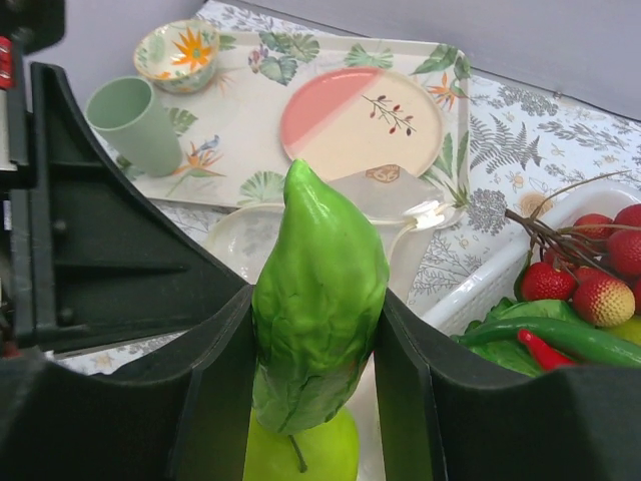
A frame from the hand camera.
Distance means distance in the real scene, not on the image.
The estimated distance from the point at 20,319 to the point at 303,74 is 21.1 in.
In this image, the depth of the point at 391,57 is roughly 22.6 in.
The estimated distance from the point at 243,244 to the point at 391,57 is 13.8 in.
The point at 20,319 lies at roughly 4.3 in from the camera.
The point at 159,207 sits 19.5 in from the camera.
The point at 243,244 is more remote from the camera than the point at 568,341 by 7.8 in.
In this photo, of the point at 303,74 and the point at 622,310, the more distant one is the point at 303,74.
